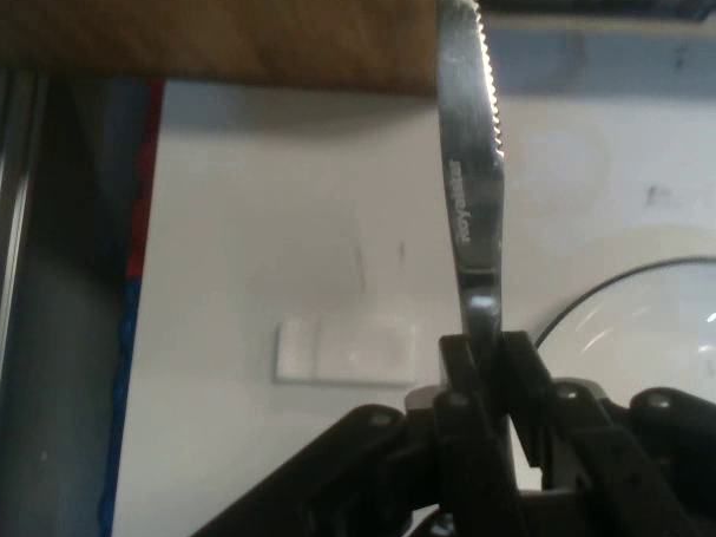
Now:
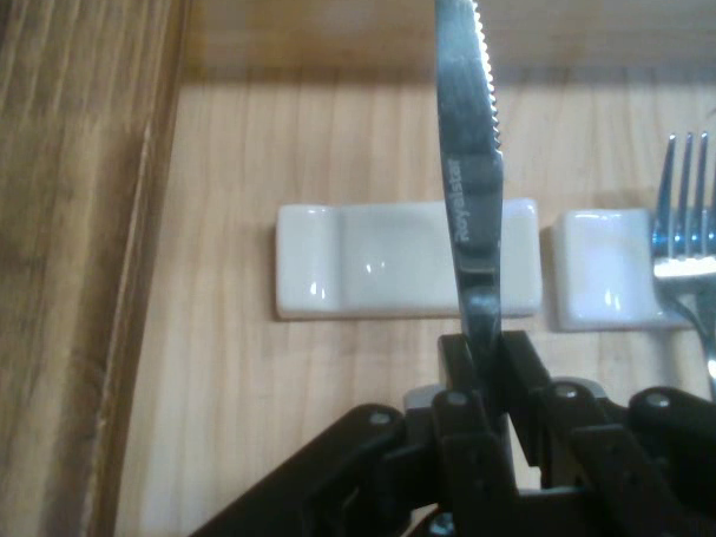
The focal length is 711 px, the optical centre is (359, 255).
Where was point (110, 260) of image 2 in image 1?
out of view
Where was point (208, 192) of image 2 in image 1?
out of view
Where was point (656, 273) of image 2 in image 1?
out of view
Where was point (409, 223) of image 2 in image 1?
out of view
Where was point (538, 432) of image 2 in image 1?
on the gripper
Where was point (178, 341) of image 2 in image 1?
out of view
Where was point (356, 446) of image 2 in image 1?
on the gripper
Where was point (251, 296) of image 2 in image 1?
out of view
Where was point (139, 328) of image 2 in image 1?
out of view
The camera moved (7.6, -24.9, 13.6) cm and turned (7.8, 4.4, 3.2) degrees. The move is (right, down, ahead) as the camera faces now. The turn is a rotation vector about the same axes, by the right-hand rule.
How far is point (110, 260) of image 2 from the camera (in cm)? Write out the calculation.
In image 1: out of view, so can't triangulate
Depth by eye ≈ 18.8 cm
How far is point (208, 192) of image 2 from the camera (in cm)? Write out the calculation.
In image 1: out of view, so can't triangulate
Depth by eye ≈ 30.6 cm
